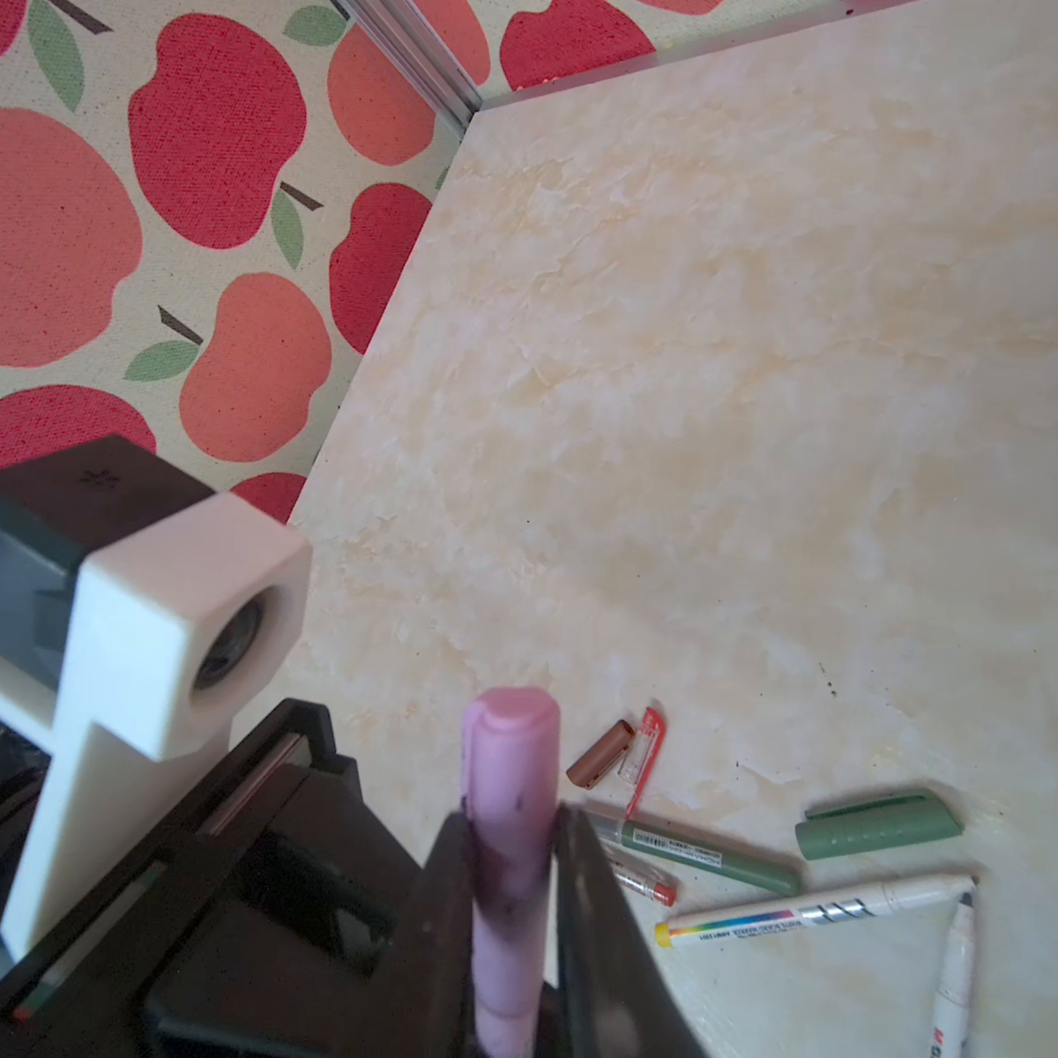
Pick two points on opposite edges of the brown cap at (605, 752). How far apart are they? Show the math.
Actual size: about 4.4 cm
Endpoints: (573, 784), (634, 726)
Size in pixels = sqrt((634 - 573)^2 + (784 - 726)^2) = 84 px
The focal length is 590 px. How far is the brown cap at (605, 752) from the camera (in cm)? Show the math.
Depth = focal length * actual size / size in pixels = 590 * 4.4 / 84 = 30.9 cm
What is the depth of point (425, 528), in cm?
47.4
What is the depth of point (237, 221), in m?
0.57
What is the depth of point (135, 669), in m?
0.09
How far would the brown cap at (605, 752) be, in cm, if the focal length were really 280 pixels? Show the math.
Depth = focal length * actual size / size in pixels = 280 * 4.4 / 84 = 14.7 cm
